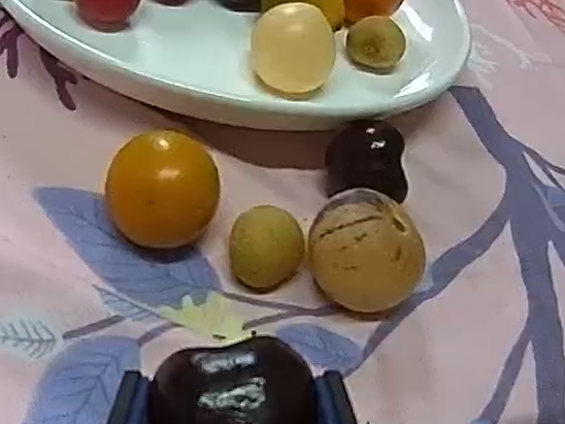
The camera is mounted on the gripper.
Real dimensions only: which is smaller, the orange fruit seen at [163, 188] or the small yellow fruit seen at [266, 245]? Return JSON. Answer: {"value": "small yellow fruit"}
Would a person carrying the small yellow fruit seen at [266, 245] over to the tan striped fruit seen at [366, 253] have to move it toward the right or the left side of the photo? Return JSON. Answer: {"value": "right"}
Must the orange fruit seen at [163, 188] go left or right to be in the horizontal centre of the picture? Return JSON. Answer: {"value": "right"}
left or right: which way does the tan striped fruit seen at [366, 253] go to reach the white oval plate seen at [189, 57]? Return JSON. Answer: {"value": "left"}
On the screen, which way vertically is the tan striped fruit seen at [366, 253] from the white oval plate seen at [189, 57]? Up or down? Return JSON. Answer: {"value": "down"}
in the photo, does the white oval plate seen at [189, 57] have to go down or up to get to the orange fruit seen at [163, 188]? Return JSON. Answer: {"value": "down"}
